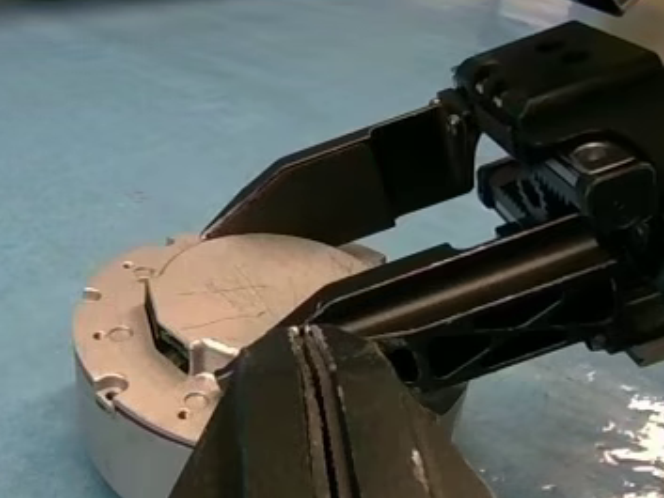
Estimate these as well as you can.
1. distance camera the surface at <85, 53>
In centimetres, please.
47.9 centimetres
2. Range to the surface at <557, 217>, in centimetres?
14.6 centimetres
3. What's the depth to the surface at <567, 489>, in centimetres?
22.2 centimetres
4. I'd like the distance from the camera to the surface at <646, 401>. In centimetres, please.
26.6 centimetres
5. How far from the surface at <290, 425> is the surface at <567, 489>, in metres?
0.172 metres
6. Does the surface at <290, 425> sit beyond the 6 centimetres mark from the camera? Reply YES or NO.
YES
